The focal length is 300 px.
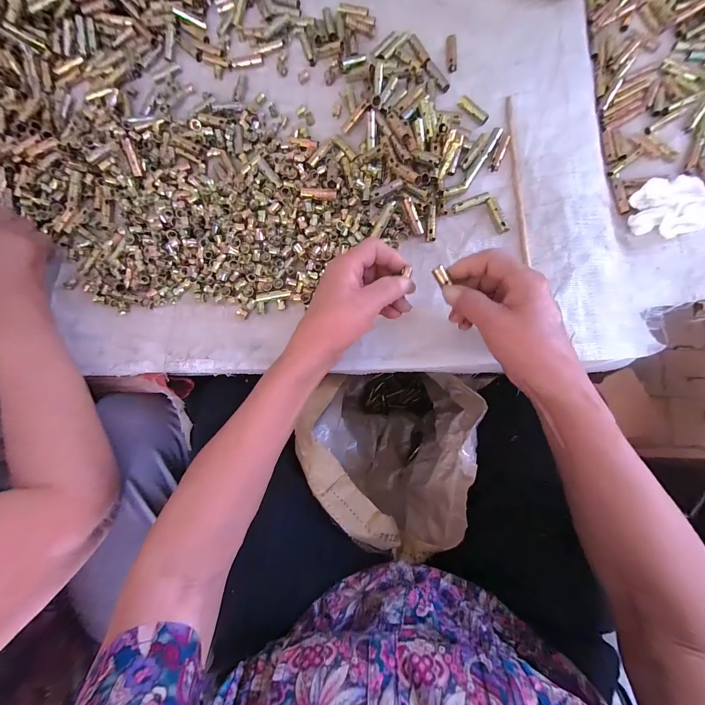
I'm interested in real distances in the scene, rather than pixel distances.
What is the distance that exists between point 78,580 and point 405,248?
0.500 meters

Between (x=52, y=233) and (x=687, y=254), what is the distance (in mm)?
735

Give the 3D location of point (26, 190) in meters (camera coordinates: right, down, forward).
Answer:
(-0.422, -0.210, 0.390)

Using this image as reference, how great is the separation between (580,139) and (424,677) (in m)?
0.524

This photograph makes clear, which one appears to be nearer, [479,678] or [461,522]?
[479,678]

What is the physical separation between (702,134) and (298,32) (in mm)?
492

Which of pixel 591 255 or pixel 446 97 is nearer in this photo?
pixel 591 255

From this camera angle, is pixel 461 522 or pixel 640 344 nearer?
pixel 640 344

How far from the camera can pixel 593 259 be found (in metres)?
0.309

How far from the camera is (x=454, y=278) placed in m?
0.273

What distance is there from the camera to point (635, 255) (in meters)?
0.328

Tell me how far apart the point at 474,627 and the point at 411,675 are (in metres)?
0.092

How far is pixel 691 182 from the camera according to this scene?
308 millimetres

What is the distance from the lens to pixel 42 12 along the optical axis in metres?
0.406

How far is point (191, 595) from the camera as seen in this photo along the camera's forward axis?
0.232 meters

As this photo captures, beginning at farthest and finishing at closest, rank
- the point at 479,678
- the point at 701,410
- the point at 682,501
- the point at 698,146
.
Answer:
1. the point at 701,410
2. the point at 682,501
3. the point at 698,146
4. the point at 479,678

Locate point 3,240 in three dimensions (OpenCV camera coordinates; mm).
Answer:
(-365, -117, 315)

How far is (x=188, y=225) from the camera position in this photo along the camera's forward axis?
1.162ft

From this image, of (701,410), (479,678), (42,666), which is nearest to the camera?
(479,678)

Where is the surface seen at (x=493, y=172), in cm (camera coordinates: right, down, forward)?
(16.0, -20.6, 34.4)

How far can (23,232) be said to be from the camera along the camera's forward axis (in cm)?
32.8

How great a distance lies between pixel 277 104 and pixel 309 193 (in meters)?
0.161

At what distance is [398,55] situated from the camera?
37.7cm
